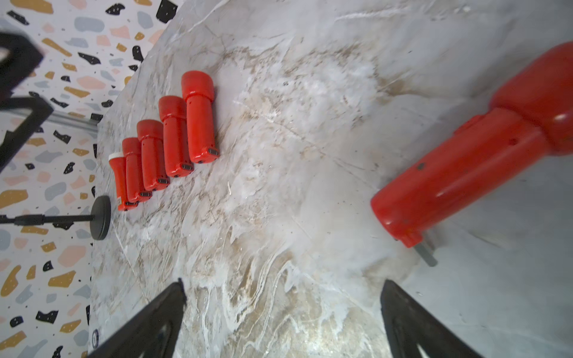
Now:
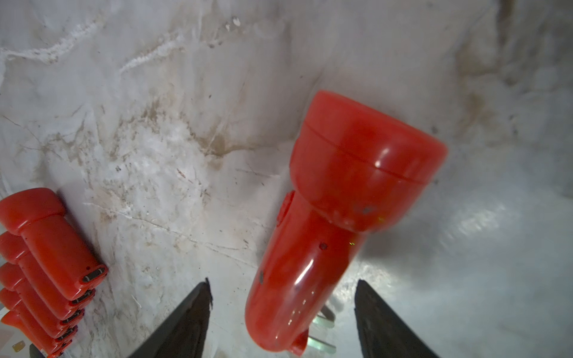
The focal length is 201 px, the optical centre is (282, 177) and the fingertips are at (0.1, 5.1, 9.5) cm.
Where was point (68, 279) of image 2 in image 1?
[199, 143]
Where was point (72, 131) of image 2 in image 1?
[261, 48]
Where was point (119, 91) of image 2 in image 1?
[326, 31]
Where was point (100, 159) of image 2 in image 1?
[273, 73]
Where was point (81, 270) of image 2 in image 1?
[208, 143]
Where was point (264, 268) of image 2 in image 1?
[426, 161]
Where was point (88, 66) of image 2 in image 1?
[309, 9]
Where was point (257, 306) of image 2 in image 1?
[403, 188]
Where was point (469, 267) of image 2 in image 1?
out of view
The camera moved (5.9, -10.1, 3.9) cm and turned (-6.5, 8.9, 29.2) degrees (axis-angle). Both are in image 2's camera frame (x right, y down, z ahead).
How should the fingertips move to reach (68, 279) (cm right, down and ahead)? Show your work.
In image 1: (199, 143)
Lens distortion: small, but non-square pixels can throw off triangulation
Depth: about 21.1 cm
Right of the camera: about -22.5 cm
Down from the camera: about 10.0 cm
From the fingertips = (right, down, depth) - fingertips = (-22.5, 10.0, 21.1) - (0.1, 5.1, 9.5) = (-22.6, 4.9, 11.6) cm
Would closing now pinch that exact spot? no
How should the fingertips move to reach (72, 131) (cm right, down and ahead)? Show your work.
In image 1: (261, 48)
Lens distortion: small, but non-square pixels can throw off triangulation
Depth: about 19.7 cm
Right of the camera: about -20.6 cm
Down from the camera: about -4.2 cm
From the fingertips = (right, down, depth) - fingertips = (-20.6, -4.2, 19.7) - (0.1, 5.1, 9.5) = (-20.7, -9.3, 10.2) cm
Would closing now pinch that exact spot? no
